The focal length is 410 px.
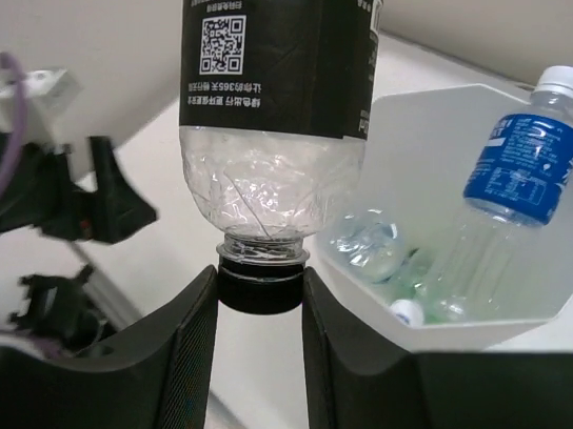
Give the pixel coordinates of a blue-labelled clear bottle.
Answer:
(524,161)

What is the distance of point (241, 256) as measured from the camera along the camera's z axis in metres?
0.128

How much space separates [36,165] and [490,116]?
38.1 centimetres

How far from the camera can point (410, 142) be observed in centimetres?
39.1

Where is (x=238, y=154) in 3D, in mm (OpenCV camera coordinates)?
(-13, -17, 115)

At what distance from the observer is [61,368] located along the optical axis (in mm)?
33

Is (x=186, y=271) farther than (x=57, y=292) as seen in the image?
Yes

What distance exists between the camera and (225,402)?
0.098m

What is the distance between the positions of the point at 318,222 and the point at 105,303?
0.585 metres

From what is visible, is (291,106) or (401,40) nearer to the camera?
(291,106)

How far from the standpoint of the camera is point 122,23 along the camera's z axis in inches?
28.98

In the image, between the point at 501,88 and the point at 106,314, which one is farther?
the point at 501,88

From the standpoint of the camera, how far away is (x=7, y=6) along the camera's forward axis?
59.9 centimetres

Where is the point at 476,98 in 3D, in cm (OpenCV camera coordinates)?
(16.0, -9.8, 35.2)

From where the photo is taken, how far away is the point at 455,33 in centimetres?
75.1

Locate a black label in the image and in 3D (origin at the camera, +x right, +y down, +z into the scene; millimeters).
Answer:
[276, 56], at (-3, -40, 106)

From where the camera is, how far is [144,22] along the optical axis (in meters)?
0.766

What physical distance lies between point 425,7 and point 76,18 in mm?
602

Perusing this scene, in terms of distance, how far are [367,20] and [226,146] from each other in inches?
2.04
